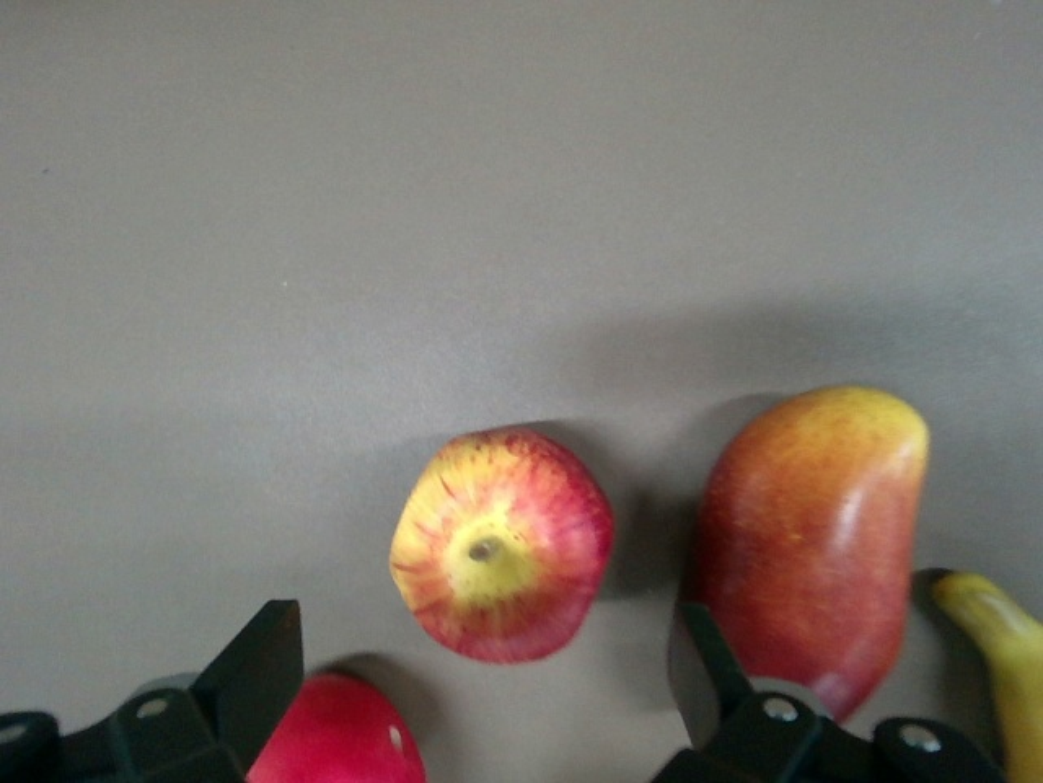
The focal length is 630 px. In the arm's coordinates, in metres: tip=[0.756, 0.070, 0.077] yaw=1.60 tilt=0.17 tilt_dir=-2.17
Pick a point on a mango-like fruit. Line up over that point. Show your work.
Mango-like fruit: at (810, 540)
Spot straight below the gripper: (499, 616)
Offset right in the picture: about 0.088 m
Offset up in the picture: about 0.020 m
Picture right, in the arm's axes = (cos(yaw), sin(yaw)) = (cos(1.60), sin(1.60)) = (-0.029, 1.000)
Picture up, in the arm's axes = (-sin(yaw), cos(yaw)) = (-1.000, -0.029)
Move = offset right * picture right + offset up * picture up = 0.088 * (-0.029, 1.000) + 0.020 * (-1.000, -0.029) = (-0.023, 0.087) m
Goal = tip + move = (0.756, 0.070) + (-0.023, 0.087) = (0.733, 0.157) m
Length of the move = sqrt((-0.023)^2 + 0.087^2) = 0.090 m
Already lined up (within 0.02 m)? 0.090 >= 0.02, so no
